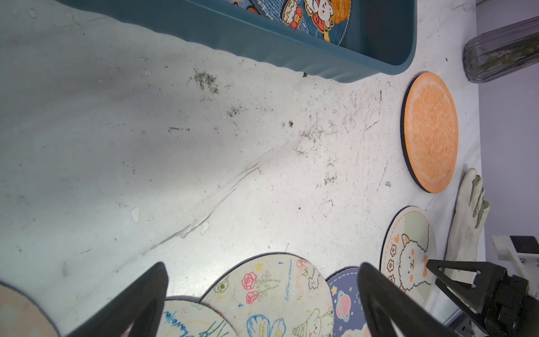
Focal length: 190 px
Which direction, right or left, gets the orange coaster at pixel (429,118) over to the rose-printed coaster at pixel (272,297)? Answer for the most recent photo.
left
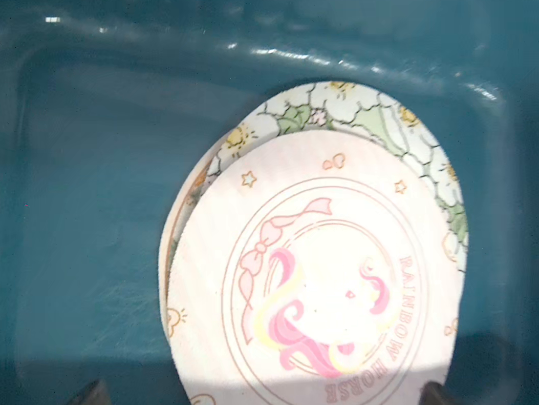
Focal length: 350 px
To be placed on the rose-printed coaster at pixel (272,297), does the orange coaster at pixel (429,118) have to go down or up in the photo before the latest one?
down
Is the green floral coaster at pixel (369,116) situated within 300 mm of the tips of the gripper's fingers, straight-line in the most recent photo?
yes
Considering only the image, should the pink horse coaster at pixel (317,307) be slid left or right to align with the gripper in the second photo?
left
